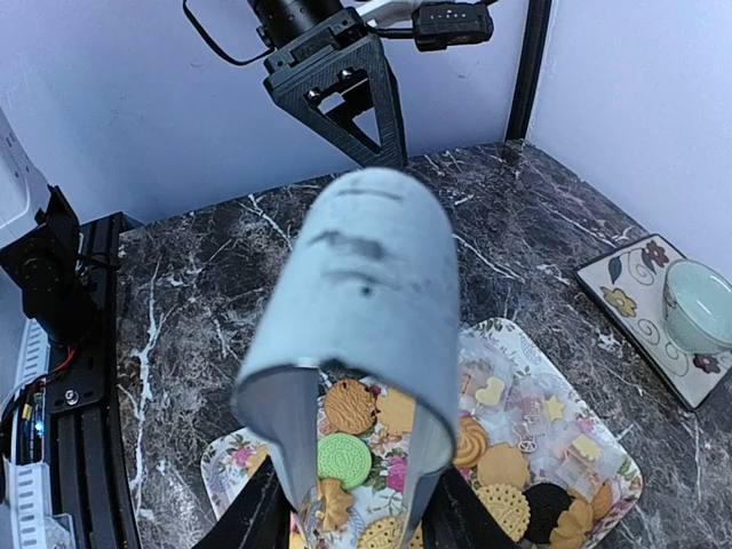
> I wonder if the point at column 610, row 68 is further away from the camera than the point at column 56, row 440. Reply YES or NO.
YES
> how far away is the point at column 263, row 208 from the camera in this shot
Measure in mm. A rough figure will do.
496 millimetres
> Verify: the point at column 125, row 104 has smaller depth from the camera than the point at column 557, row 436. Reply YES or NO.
NO
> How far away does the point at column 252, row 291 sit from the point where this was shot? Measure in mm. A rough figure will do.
393 millimetres
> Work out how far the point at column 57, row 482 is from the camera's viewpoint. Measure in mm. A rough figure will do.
233 millimetres
